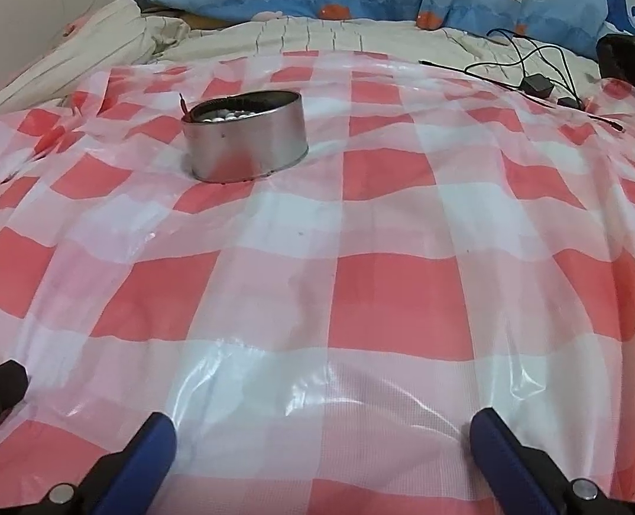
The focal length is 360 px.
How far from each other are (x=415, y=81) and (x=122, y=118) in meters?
0.38

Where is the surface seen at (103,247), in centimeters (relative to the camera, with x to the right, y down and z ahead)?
(-12.9, -1.1, 19.4)

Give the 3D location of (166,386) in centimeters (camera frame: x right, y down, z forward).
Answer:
(-5.7, 4.6, 12.1)

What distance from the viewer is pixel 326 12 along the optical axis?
877mm

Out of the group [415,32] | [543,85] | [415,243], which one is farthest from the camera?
[415,32]

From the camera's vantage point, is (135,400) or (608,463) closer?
(608,463)

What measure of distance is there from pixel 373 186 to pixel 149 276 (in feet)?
0.45

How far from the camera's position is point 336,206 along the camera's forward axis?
0.679ft

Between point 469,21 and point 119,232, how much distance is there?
0.93m

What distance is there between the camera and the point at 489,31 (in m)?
0.71

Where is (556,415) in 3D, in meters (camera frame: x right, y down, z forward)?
(0.085, 0.052, 0.099)

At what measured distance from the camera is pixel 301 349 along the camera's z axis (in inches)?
5.21

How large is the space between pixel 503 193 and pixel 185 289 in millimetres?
189

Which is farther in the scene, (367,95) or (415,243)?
(367,95)

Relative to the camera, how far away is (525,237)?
0.17 m

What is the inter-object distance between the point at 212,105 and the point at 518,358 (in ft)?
0.99

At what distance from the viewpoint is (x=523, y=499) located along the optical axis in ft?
0.20

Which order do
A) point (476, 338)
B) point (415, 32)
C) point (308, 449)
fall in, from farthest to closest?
point (415, 32), point (476, 338), point (308, 449)

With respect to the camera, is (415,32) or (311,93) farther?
(415,32)

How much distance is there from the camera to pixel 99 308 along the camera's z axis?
6.24 inches

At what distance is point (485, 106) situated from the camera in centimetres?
32.9

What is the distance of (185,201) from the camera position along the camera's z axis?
0.786 ft

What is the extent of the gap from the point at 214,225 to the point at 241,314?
70 millimetres
